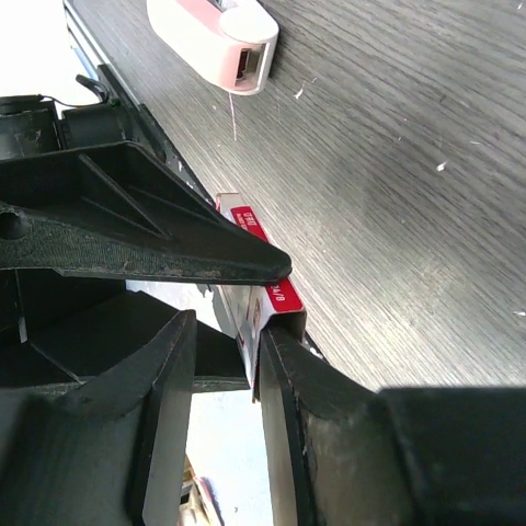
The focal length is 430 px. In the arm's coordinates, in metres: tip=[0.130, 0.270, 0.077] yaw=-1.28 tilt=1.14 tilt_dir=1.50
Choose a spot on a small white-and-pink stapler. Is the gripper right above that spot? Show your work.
Small white-and-pink stapler: at (217, 37)
Spot straight below the gripper: (377, 272)
Error right in the image ~ -0.077 m
Error up in the image ~ 0.082 m
Image right, in the arm's axes = (cos(yaw), sin(yaw)) = (cos(-1.28), sin(-1.28)) = (0.287, -0.958)
Image up, in the arm's axes = (-sin(yaw), cos(yaw)) = (0.958, 0.287)
Move = error right * image right + error up * image up = -0.077 * (0.287, -0.958) + 0.082 * (0.958, 0.287) = (0.056, 0.097) m
New position = tip + move = (0.130, 0.270) + (0.056, 0.097) = (0.186, 0.367) m
Length of the move = sqrt(0.056**2 + 0.097**2) = 0.112 m
Lined up (within 0.02 m)? 0.112 >= 0.02, so no
